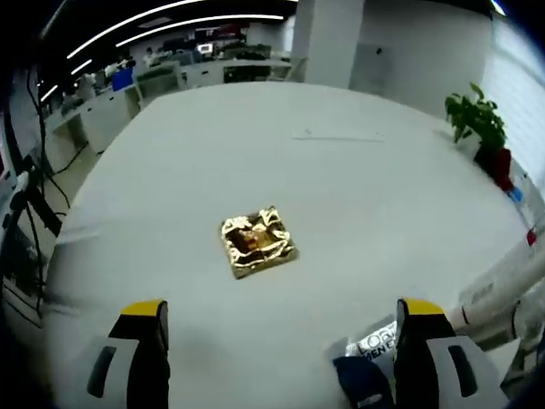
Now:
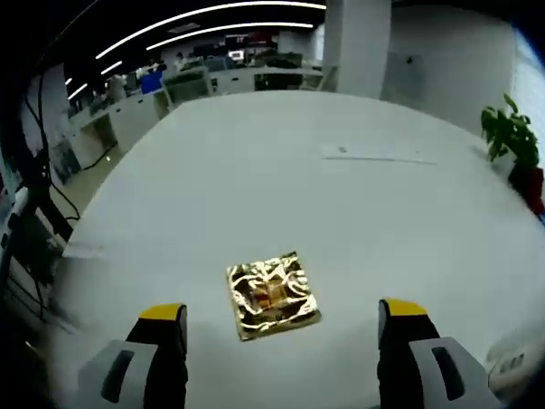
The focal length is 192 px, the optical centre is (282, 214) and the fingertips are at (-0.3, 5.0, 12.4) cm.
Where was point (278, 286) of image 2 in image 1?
[262, 232]
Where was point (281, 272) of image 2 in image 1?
[264, 222]
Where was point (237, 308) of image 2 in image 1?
[229, 252]
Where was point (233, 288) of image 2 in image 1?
[225, 237]
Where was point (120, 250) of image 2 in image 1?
[113, 227]
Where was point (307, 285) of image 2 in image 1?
[285, 231]
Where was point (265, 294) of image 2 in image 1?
[252, 239]
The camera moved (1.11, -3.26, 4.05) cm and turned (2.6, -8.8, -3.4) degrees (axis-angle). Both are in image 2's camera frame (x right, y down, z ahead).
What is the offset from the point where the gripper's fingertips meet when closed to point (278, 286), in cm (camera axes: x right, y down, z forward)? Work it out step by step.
Match in image 1: (262, 232)
Lens distortion: too large to triangulate
Depth ~ 15.0 cm
Right of the camera ~ -0.4 cm
Down from the camera ~ 5.9 cm
From the fingertips = (right, down, depth) - fingertips = (-0.4, 5.9, 15.0) - (-0.3, 5.0, 12.4) = (-0.1, 0.9, 2.6) cm
Between the fingers? no
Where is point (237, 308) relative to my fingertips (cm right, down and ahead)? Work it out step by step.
Match in image 1: (229, 252)
Lens distortion: too large to triangulate
Depth ~ 13.6 cm
Right of the camera ~ -3.6 cm
Down from the camera ~ 7.4 cm
From the fingertips = (right, down, depth) - fingertips = (-3.6, 7.4, 13.6) - (-0.3, 5.0, 12.4) = (-3.3, 2.4, 1.2) cm
Between the fingers? no
